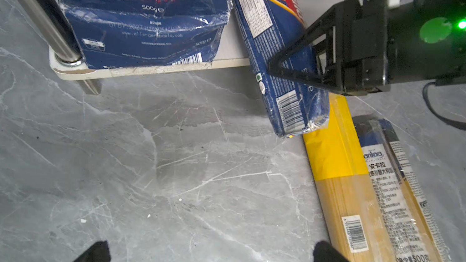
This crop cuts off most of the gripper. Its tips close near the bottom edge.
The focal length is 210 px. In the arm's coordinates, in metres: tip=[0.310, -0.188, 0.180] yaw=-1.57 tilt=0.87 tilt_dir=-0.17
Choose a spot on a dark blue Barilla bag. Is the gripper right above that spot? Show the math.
Dark blue Barilla bag: at (276, 41)
Spot straight below the gripper: (182, 238)
Error right in the picture ≈ 0.079 m
Error up in the picture ≈ 0.177 m
Picture right, in the arm's axes = (cos(yaw), sin(yaw)) = (cos(-1.57), sin(-1.57)) = (0.001, -1.000)
Picture up, in the arm's axes = (-sin(yaw), cos(yaw)) = (1.000, 0.001)
Move = error right · picture right + error up · picture up = 0.079 · (0.001, -1.000) + 0.177 · (1.000, 0.001) = (0.177, -0.079) m
Target = tip + move = (0.310, -0.188) + (0.177, -0.079) = (0.487, -0.267) m
Distance to move = √(0.177² + (-0.079)²) = 0.194 m
Lined up (within 0.02 m)? 0.194 ≥ 0.02, so no
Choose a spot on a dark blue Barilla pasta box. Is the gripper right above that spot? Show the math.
Dark blue Barilla pasta box: at (145, 9)
Spot straight below the gripper: (182, 238)
Error right in the picture ≈ -0.049 m
Error up in the picture ≈ 0.171 m
Picture right, in the arm's axes = (cos(yaw), sin(yaw)) = (cos(-1.57), sin(-1.57)) = (0.001, -1.000)
Picture up, in the arm's axes = (-sin(yaw), cos(yaw)) = (1.000, 0.001)
Move = error right · picture right + error up · picture up = -0.049 · (0.001, -1.000) + 0.171 · (1.000, 0.001) = (0.171, 0.049) m
Target = tip + move = (0.310, -0.188) + (0.171, 0.049) = (0.481, -0.139) m
Distance to move = √(0.171² + 0.049²) = 0.178 m
Lined up (within 0.02 m)? 0.178 ≥ 0.02, so no
